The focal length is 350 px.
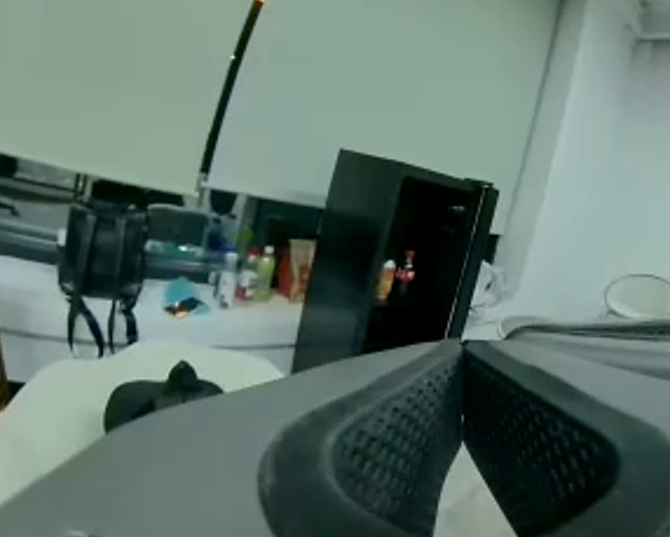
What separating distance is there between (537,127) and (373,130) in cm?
116.4

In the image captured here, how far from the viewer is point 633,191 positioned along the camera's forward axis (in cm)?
200.9

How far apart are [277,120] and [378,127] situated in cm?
43.3

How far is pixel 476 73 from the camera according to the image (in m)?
1.508

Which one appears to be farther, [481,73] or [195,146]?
[481,73]

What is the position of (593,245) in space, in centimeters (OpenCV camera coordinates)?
(196.2, -7.9, 227.1)

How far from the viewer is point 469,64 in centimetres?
147.3

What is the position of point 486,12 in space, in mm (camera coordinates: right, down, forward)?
(713, -1305, 1381)

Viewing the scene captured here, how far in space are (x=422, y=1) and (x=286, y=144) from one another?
35.06 inches

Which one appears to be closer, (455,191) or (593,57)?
(455,191)

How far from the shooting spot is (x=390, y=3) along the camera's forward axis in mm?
1204

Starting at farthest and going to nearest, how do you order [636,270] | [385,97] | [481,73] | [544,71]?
[636,270]
[544,71]
[481,73]
[385,97]

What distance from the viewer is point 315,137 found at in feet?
4.380

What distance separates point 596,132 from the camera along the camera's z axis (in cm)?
184.6

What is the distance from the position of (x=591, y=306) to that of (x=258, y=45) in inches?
111.47

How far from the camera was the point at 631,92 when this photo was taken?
74.86 inches

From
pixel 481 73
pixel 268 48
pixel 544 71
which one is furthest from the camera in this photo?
pixel 544 71

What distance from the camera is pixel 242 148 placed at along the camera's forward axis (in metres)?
1.251

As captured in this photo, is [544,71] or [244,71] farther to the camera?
[544,71]

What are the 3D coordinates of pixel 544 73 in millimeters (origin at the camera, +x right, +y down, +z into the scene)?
(1275, -1196, 1708)

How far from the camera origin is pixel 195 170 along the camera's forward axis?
1.216m

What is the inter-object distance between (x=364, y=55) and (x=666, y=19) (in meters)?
2.595

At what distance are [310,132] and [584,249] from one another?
7.172 feet
